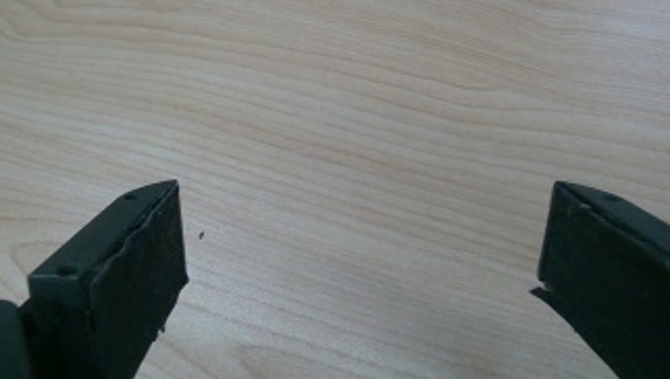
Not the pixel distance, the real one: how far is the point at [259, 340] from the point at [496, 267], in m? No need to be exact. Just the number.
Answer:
0.07
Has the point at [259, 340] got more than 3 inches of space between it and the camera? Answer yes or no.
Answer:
yes
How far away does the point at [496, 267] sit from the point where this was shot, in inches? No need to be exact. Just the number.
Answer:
6
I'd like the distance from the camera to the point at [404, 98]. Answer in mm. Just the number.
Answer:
179
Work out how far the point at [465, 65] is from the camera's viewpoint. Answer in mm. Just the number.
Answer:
189
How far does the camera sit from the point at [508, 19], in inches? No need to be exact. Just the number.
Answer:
8
